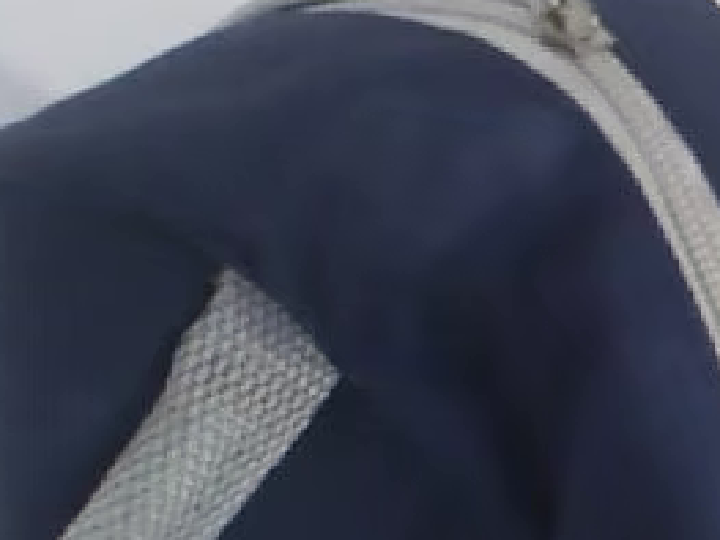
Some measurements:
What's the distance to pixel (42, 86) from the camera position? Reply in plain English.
It's about 38.5 cm away.
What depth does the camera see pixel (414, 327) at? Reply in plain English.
Roughly 16.0 cm from the viewpoint.
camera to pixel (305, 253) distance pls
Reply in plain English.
Maybe 16.2 cm.
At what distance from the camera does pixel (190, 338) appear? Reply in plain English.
Depth: 17.0 cm.
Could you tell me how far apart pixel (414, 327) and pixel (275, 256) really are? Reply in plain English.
Around 1.9 cm, point to point.
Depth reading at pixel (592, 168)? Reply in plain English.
16.4 cm or so.
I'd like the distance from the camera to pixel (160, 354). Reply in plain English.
Somewhere near 17.1 cm.
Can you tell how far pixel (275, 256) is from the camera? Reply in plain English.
That's 16.2 cm.
